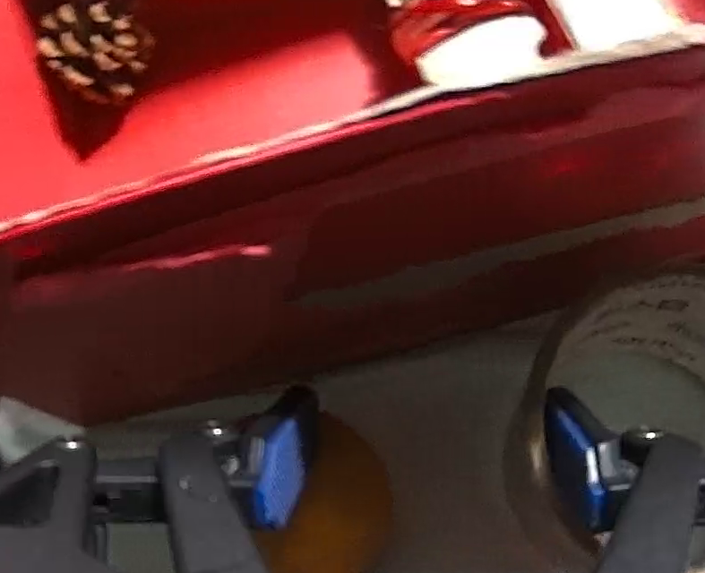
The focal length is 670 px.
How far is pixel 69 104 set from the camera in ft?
0.909

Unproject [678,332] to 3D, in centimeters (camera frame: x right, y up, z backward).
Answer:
(9.7, -1.5, -18.4)

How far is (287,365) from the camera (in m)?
0.211

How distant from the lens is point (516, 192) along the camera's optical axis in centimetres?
13.8

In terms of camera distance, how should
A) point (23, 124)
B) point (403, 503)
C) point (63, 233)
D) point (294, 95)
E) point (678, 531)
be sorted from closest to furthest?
1. point (678, 531)
2. point (63, 233)
3. point (403, 503)
4. point (23, 124)
5. point (294, 95)

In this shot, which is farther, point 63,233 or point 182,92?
point 182,92

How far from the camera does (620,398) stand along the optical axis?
203mm

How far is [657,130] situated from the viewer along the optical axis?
0.408 feet

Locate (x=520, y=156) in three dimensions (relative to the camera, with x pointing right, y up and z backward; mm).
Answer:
(32, 25, -123)

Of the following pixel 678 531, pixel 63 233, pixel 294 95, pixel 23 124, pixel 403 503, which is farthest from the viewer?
pixel 294 95

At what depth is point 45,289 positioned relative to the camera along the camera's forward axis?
12.4cm

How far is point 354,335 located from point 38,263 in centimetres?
9.9

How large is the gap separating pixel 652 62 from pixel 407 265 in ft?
0.250

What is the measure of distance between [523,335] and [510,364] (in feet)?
0.036

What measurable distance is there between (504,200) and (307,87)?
6.24 inches

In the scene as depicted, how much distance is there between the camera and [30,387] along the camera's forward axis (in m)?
0.192

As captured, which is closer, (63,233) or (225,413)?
(63,233)

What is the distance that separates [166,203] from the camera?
0.377ft

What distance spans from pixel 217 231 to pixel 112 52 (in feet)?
0.596

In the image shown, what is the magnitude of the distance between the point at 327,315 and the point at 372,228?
4.6 centimetres

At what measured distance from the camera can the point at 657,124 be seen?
0.122 metres

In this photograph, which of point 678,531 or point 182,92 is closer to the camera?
point 678,531

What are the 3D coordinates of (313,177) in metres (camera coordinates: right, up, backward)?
(-0.007, 0.019, -0.116)
